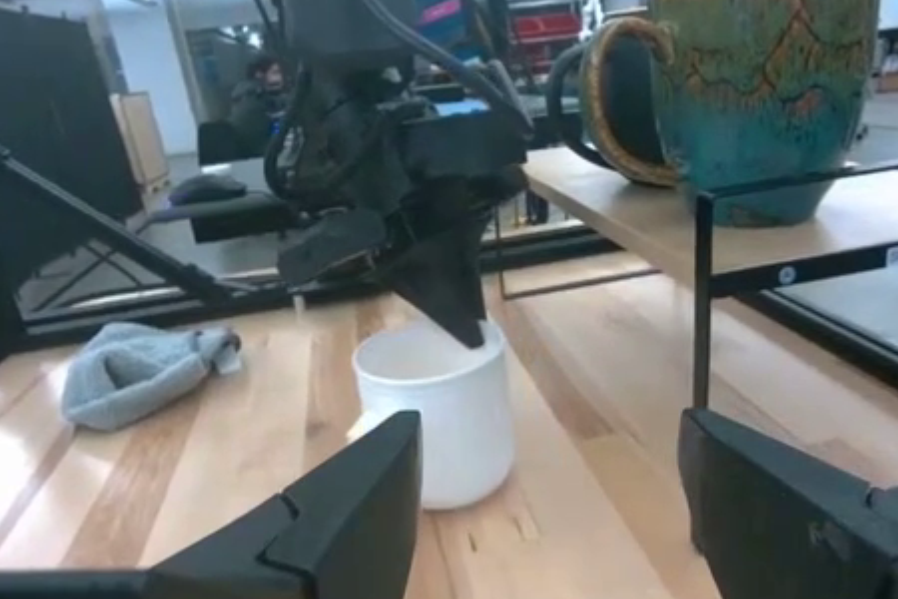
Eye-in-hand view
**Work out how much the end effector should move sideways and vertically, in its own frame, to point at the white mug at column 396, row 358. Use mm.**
It's 65 millimeters left and 98 millimeters down in the gripper's frame.

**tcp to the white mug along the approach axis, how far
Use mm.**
Around 251 millimeters to go.

